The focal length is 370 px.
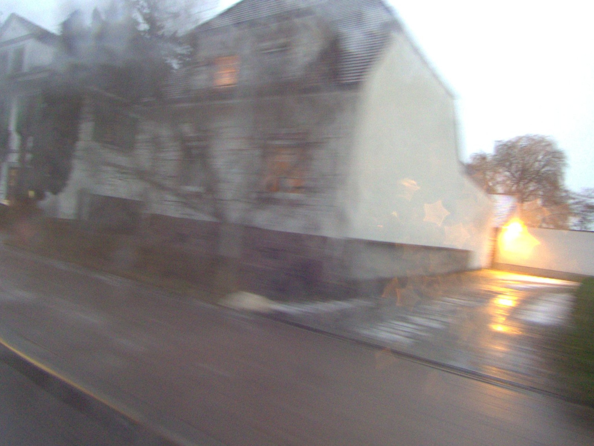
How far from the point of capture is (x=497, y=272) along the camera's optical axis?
2226 cm

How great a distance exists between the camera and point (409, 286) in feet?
34.1

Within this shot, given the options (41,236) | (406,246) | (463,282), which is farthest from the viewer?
(463,282)

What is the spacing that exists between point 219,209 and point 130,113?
238cm

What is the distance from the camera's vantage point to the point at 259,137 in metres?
6.00

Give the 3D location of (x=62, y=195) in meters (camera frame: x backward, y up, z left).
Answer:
(-16.38, 1.17, 10.55)

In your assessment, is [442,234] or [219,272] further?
[442,234]

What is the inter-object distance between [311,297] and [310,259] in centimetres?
202

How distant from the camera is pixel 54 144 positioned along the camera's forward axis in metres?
13.4

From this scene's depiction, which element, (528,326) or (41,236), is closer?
(528,326)

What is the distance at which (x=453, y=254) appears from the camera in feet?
52.0

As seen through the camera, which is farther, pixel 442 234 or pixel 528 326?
pixel 442 234

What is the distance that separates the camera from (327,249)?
903cm

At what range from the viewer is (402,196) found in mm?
11181

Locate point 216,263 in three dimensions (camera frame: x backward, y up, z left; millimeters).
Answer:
(-5845, -626, 1293)

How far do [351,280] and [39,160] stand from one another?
1193cm

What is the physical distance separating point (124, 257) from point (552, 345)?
7570 millimetres

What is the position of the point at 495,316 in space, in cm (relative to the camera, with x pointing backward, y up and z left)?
(-757, -186, -410)

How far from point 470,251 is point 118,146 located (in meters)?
17.3

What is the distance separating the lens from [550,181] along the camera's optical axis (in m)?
53.8

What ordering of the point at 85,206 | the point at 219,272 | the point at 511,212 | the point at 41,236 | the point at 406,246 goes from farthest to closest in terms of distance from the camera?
the point at 511,212, the point at 85,206, the point at 406,246, the point at 41,236, the point at 219,272

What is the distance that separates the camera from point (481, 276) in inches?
674

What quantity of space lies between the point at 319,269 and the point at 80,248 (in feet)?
17.1
